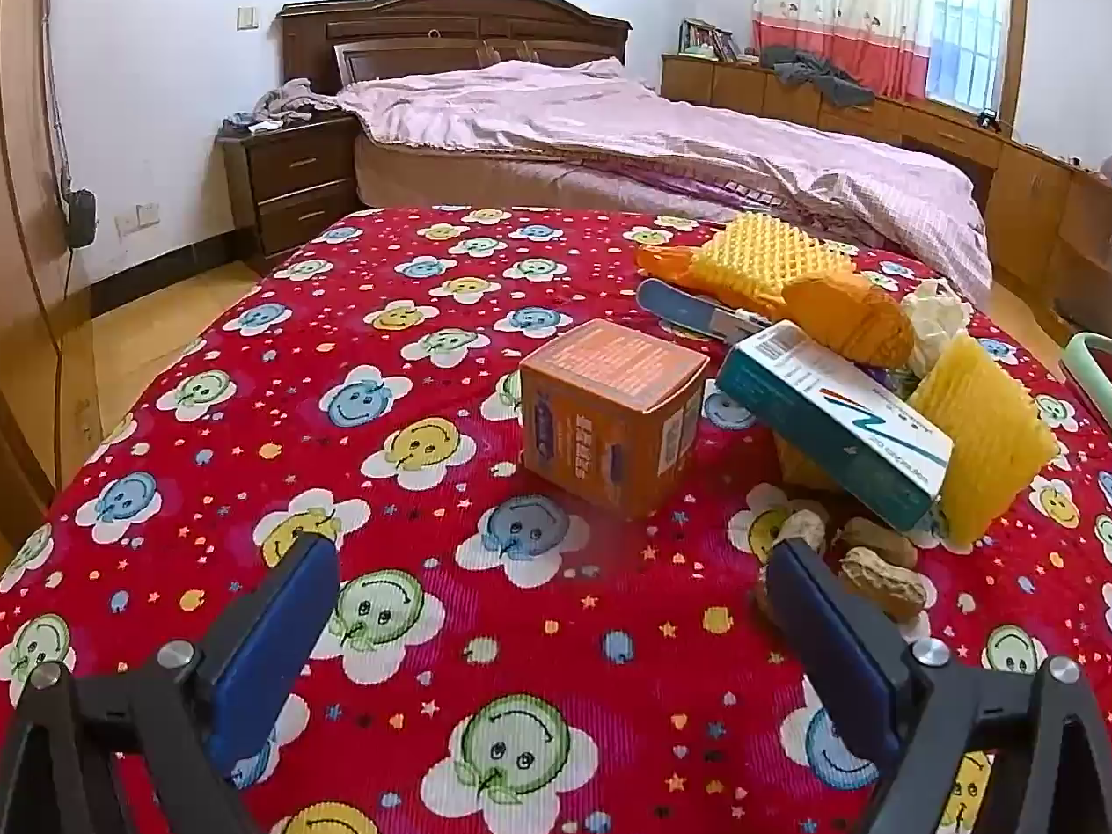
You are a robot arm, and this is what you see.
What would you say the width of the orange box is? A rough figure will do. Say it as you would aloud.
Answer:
fifty-nine millimetres
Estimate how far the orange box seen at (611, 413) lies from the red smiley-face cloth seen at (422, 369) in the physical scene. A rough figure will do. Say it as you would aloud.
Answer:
one hundred fourteen millimetres
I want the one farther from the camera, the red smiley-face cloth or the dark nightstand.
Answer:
the dark nightstand
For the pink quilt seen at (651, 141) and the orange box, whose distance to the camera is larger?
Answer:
the pink quilt
